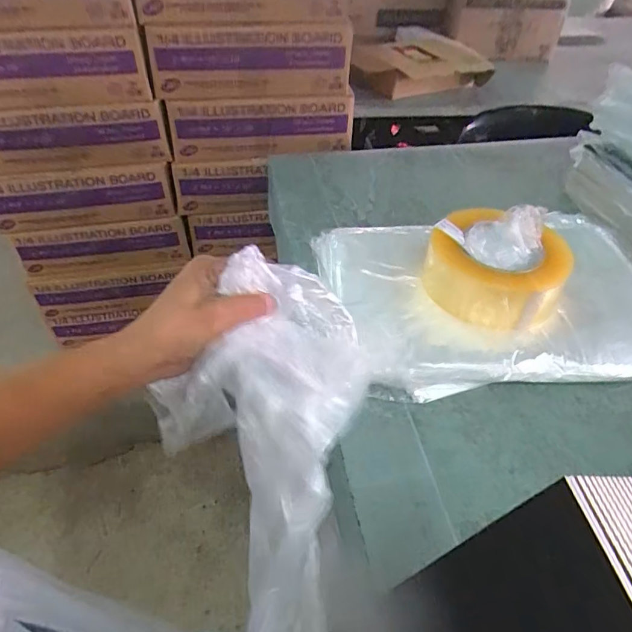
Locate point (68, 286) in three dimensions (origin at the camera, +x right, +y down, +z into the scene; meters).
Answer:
(-0.681, -0.081, 1.330)

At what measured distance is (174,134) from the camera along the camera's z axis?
1.174 meters

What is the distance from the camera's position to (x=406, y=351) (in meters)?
0.428

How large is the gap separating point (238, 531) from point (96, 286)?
0.753m

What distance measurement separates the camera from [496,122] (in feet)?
4.072

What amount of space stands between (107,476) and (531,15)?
2113 millimetres

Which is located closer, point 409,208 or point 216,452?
point 409,208

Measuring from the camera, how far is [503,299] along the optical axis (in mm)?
452

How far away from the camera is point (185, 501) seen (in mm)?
1257

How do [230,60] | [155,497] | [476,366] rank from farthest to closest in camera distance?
1. [155,497]
2. [230,60]
3. [476,366]

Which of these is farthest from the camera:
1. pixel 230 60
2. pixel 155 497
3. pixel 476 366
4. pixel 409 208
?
pixel 155 497

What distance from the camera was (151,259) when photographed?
1302mm

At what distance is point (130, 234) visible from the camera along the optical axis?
1.280m

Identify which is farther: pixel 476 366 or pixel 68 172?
pixel 68 172

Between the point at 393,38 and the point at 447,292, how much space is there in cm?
187.8

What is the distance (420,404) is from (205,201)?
0.970 m

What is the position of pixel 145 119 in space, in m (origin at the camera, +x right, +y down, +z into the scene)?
(-0.409, -0.472, 1.160)

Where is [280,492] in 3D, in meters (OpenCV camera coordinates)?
(-0.023, 0.116, 0.317)

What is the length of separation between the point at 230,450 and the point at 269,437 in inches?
41.21

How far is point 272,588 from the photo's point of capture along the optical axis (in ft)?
1.108

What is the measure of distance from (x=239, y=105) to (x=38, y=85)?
484 mm

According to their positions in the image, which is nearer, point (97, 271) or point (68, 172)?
point (68, 172)

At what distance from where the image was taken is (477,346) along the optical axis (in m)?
0.446
